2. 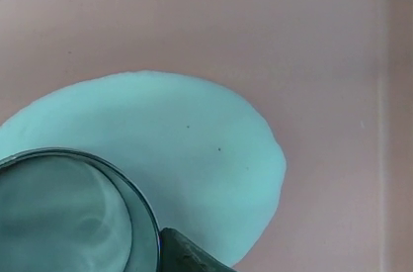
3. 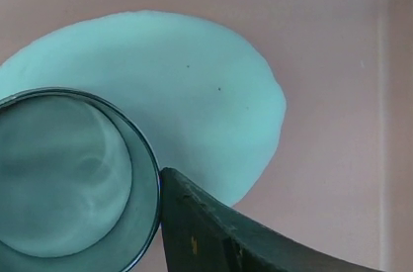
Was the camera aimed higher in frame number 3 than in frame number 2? No
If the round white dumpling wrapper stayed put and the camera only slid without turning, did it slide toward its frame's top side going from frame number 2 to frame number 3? No
